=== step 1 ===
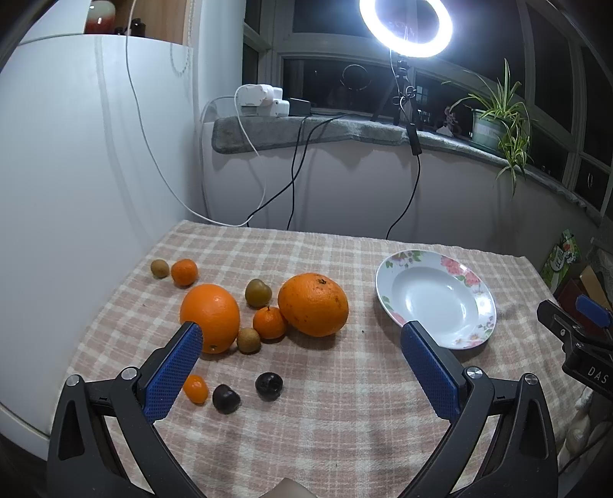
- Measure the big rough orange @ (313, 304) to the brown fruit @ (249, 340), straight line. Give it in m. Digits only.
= 0.074
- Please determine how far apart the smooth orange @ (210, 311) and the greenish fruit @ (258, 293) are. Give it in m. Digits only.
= 0.077
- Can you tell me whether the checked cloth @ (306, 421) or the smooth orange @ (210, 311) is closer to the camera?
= checked cloth
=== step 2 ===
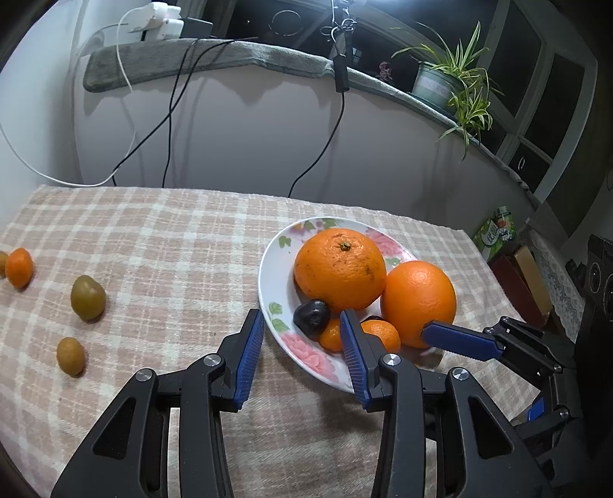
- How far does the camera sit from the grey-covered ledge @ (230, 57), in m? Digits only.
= 0.246
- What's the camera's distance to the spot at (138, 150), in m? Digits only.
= 0.323
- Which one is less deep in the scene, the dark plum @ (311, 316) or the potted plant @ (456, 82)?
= dark plum
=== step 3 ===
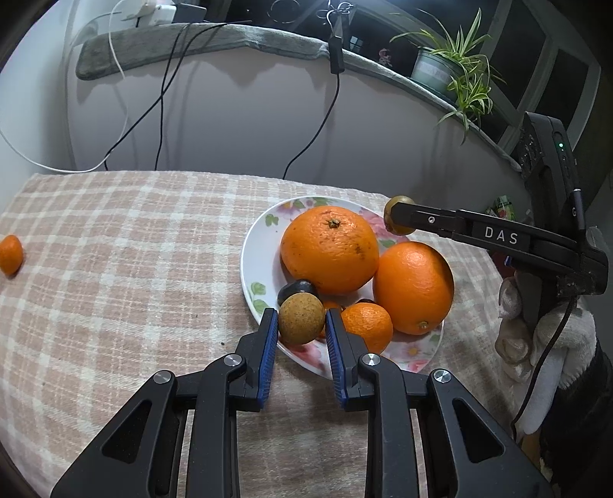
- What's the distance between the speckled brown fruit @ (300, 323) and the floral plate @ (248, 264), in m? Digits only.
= 0.062
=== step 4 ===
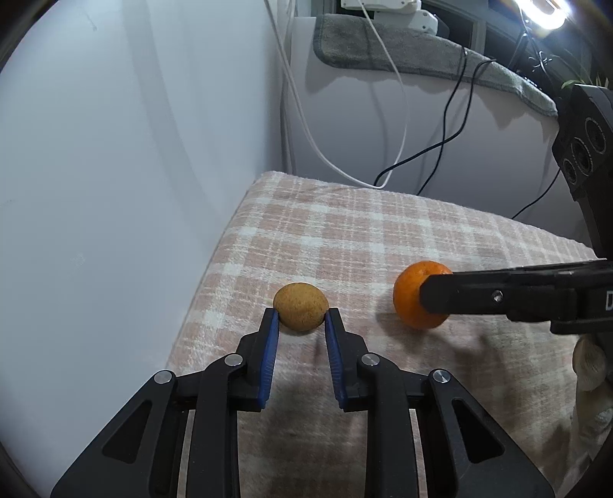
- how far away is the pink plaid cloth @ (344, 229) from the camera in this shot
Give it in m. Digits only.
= 0.186
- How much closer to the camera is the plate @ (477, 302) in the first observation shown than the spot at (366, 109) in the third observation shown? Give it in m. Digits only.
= 0.109
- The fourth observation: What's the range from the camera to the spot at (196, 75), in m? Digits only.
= 0.101
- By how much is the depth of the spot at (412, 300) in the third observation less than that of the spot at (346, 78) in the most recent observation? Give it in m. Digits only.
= 0.116
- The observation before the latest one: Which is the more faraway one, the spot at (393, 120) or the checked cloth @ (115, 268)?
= spot at (393, 120)
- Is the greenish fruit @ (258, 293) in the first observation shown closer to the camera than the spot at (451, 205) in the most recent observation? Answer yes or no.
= no
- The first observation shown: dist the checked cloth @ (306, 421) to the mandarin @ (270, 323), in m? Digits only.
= 0.105
